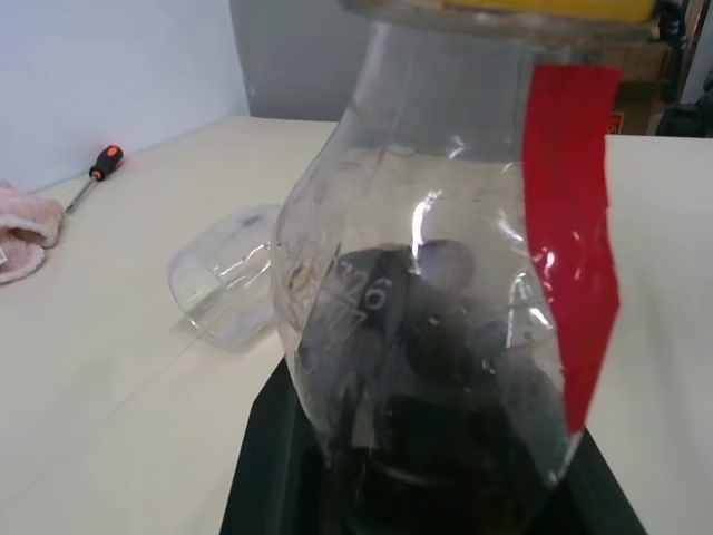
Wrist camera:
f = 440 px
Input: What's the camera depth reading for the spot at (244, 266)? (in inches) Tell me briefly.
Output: 10.6 in from the camera.
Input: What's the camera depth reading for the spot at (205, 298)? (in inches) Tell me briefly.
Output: 10.8 in from the camera.
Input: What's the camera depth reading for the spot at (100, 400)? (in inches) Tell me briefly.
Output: 9.4 in from the camera.
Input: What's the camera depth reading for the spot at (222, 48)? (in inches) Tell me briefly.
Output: 29.5 in from the camera.
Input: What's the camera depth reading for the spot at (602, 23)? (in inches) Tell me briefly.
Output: 2.9 in from the camera.
